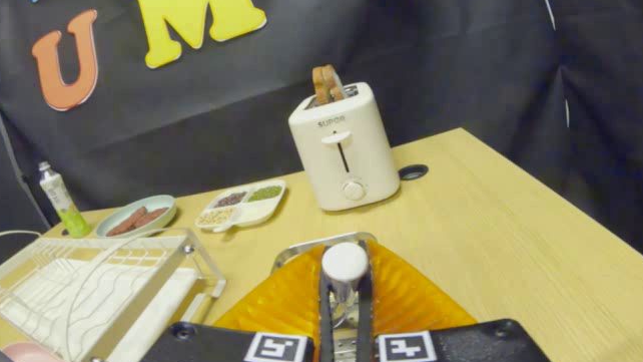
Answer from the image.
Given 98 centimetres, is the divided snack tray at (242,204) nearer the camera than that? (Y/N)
Y

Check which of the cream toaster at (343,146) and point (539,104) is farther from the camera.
point (539,104)

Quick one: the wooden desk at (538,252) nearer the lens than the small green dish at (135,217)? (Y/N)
Y

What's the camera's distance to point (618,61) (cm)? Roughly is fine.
40 centimetres

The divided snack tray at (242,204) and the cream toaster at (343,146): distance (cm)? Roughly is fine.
25 centimetres

